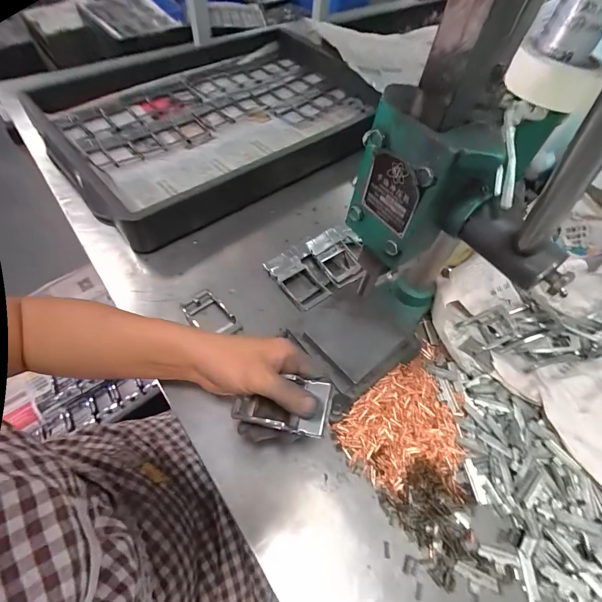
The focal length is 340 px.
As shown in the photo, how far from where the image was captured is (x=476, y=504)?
303mm

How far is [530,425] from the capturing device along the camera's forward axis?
34.2 cm

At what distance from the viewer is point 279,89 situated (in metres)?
0.653

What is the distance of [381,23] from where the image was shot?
0.840m

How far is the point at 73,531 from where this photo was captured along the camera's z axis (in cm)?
21.6

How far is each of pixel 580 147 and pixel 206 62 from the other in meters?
0.684

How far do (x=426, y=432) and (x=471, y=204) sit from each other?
231 millimetres

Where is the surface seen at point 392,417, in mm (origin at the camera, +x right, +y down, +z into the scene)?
(90, 114, 332)

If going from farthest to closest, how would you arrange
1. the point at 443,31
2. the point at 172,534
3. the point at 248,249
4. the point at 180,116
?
the point at 180,116 → the point at 248,249 → the point at 172,534 → the point at 443,31

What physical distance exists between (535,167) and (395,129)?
0.463 meters

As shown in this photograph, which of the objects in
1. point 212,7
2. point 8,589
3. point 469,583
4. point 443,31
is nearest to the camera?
point 443,31

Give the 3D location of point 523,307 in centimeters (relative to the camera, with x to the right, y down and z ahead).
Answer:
(25.4, 0.8, 38.8)

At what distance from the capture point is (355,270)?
40.4cm

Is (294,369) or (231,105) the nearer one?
(294,369)

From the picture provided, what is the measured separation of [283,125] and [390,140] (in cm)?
47.2

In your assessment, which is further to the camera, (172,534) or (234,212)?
(234,212)

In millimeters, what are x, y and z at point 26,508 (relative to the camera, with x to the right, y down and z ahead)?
(-167, 127, 207)

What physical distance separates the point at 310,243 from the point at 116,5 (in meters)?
1.881

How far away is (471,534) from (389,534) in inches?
2.79

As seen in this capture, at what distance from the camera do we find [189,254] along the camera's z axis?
1.437ft

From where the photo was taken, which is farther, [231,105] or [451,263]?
[231,105]

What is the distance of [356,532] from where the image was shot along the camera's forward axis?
0.946 ft

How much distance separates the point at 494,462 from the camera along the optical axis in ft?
1.049
